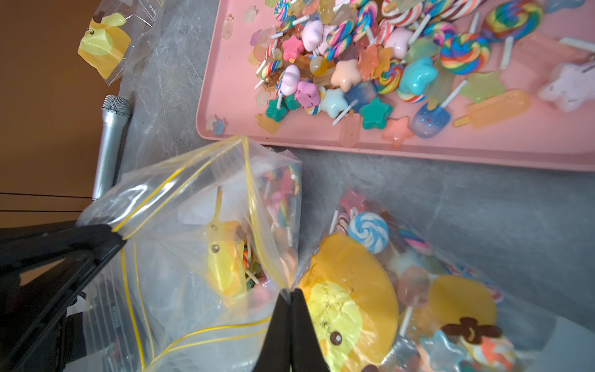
Give me the depth of point (507,55). Measure in inches. Answer: Around 5.1 in.
Point (407,108) to point (375,252), how far, in inches? Answer: About 4.1 in.
Is point (429,228) less than 4 in out from the lens? Answer: No
Of point (343,148) and point (96,259), which has the smaller depth? Answer: Point (96,259) is nearer the lens.
What's the depth to point (375,252), in inches? Answer: I'd say 5.3 in.
Which one is deeper in the image, point (210,81) or point (407,108)? Answer: The farther one is point (210,81).
Q: distance between point (429,228) and point (96,259), in inches? Answer: Estimated: 7.9 in.
